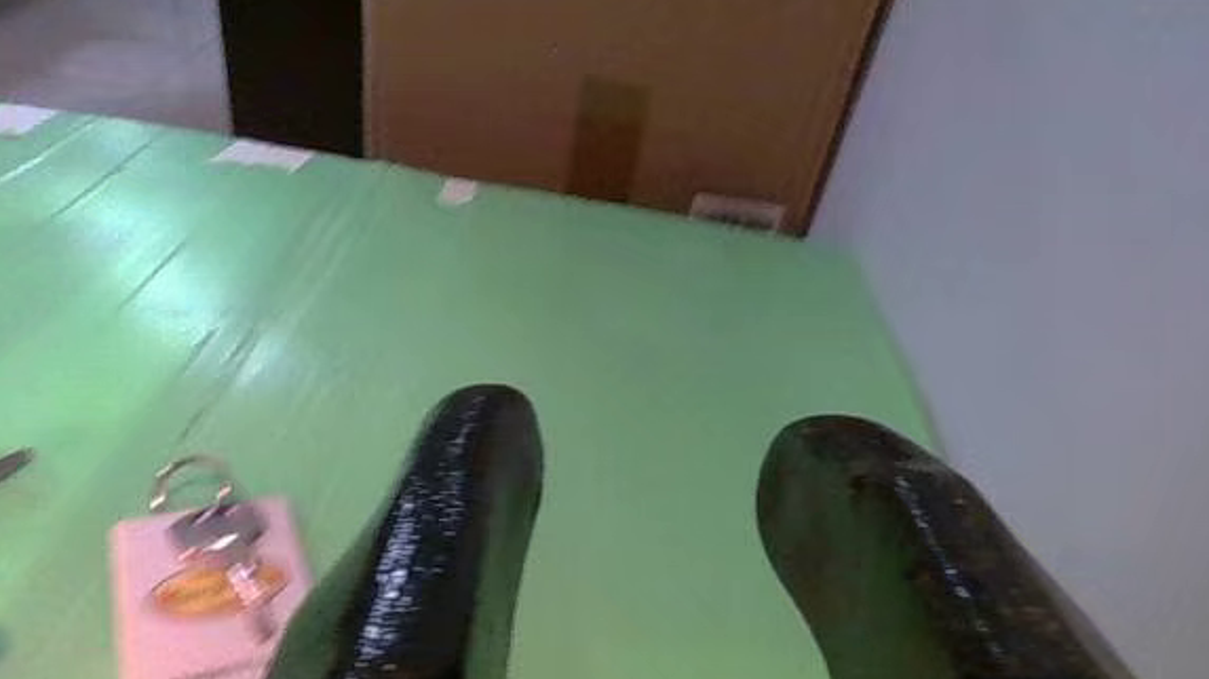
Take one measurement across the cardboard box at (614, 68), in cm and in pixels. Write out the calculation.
Physical size ~ 32.5 cm
Edge pixels: (368, 68), (859, 68)
Apparent size = 859 - 368 = 491 px
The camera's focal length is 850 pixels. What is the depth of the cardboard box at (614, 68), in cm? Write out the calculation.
Depth = focal length * physical size / apparent size = 850 * 32.5 / 491 = 56.3 cm
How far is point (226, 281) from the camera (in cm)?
38.5
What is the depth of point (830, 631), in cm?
8.1
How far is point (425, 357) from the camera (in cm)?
35.6
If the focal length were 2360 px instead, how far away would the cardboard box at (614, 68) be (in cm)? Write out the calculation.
Depth = focal length * physical size / apparent size = 2360 * 32.5 / 491 = 156.2 cm
